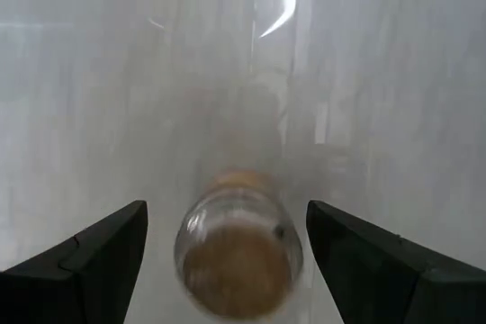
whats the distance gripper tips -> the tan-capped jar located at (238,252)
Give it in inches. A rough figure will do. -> Approximately 1 in
